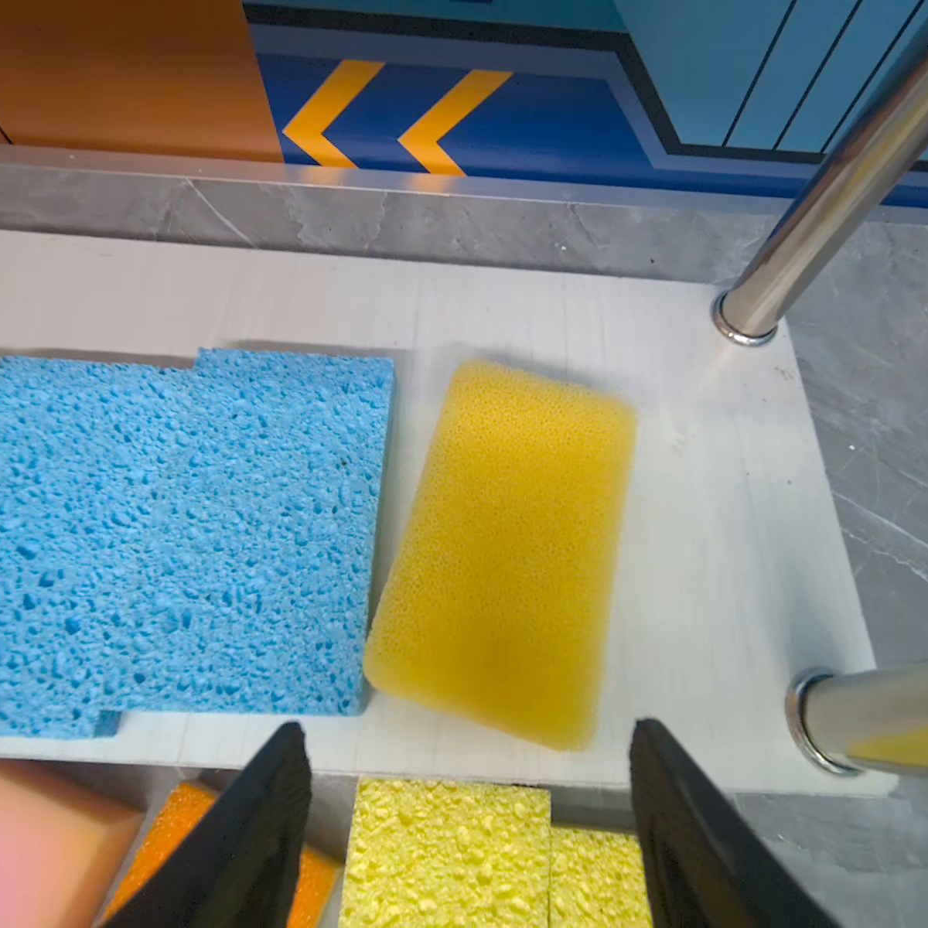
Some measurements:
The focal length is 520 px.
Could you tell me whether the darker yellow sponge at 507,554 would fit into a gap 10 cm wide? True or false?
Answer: True
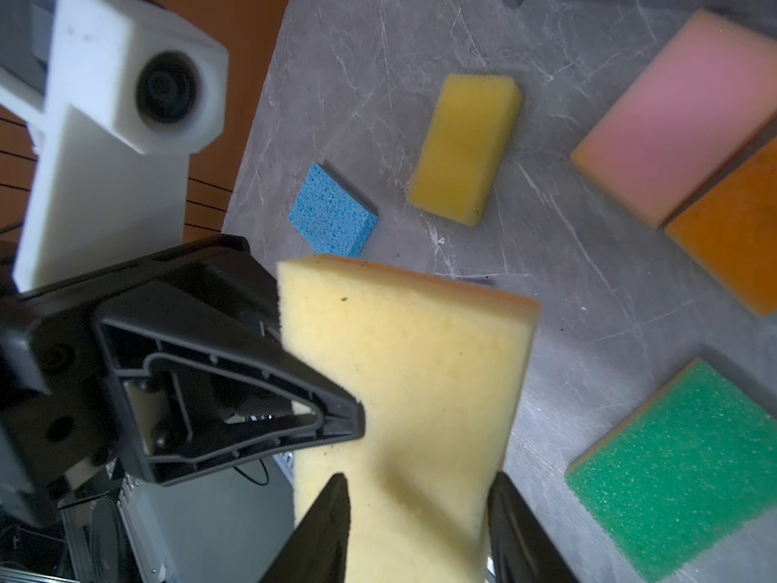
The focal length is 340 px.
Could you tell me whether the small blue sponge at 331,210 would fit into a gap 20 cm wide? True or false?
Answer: True
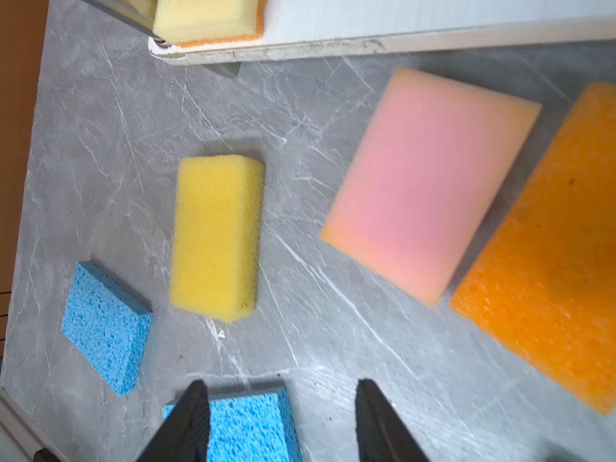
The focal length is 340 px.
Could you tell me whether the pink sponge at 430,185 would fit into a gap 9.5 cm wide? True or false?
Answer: True
